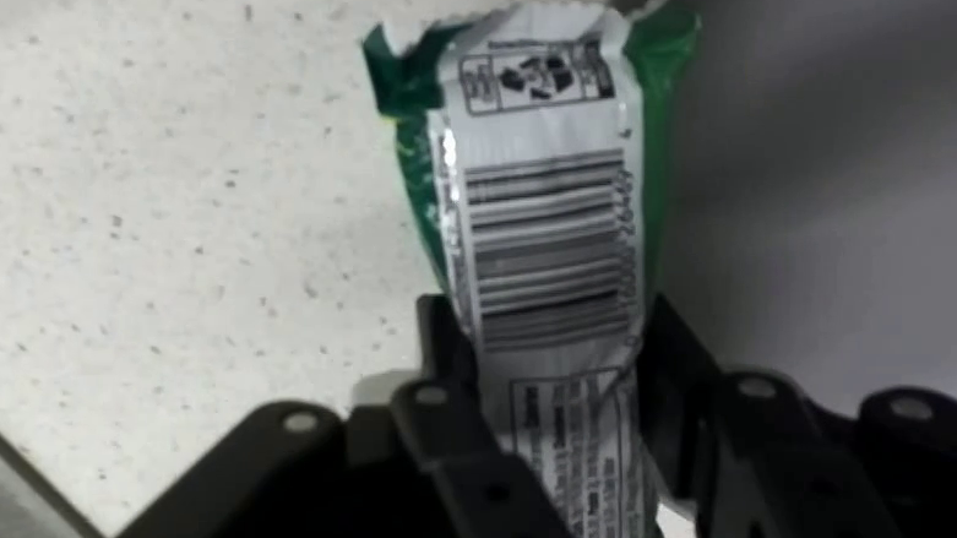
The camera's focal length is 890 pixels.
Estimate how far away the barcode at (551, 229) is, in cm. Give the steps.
True span ≈ 3.1 cm
Edge pixels: (545, 159), (563, 342)
Apparent span = √((563 - 545)² + (342 - 159)²) = 184 px
Distance from the camera = focal length · true span / apparent span = 890 · 3.1 / 184 = 15.0 cm
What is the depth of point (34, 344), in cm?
24.6
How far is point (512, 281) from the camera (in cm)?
14.5
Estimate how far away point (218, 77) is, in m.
0.205
